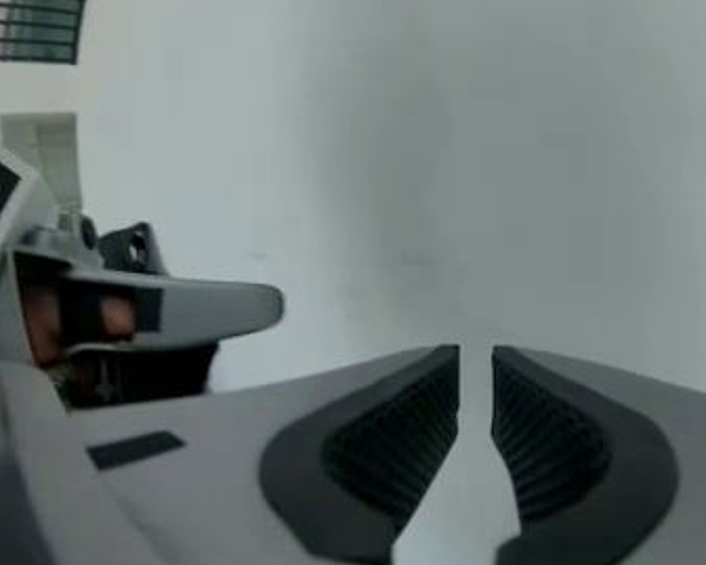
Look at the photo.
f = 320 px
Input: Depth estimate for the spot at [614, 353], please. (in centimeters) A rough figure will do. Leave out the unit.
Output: 24
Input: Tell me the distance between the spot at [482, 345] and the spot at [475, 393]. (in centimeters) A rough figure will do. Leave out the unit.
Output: 7
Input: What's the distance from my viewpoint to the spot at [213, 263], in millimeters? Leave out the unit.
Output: 731
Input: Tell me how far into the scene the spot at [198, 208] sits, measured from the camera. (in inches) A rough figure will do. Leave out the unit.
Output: 28
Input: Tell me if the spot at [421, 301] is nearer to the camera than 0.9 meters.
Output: Yes
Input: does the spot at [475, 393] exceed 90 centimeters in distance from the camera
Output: No
